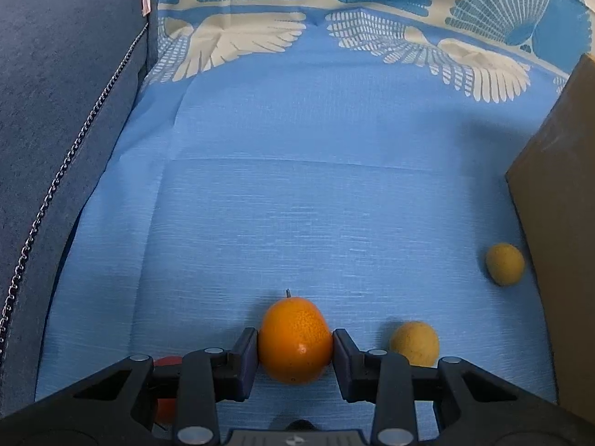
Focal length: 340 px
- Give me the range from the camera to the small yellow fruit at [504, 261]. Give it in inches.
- 7.7 inches
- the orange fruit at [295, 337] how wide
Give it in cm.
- 3.4 centimeters
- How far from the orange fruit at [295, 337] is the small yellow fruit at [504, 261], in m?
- 0.151 meters
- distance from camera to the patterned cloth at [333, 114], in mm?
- 255 millimeters
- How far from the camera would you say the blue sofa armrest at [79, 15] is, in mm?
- 165 millimeters
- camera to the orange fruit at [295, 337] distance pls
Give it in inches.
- 5.3 inches
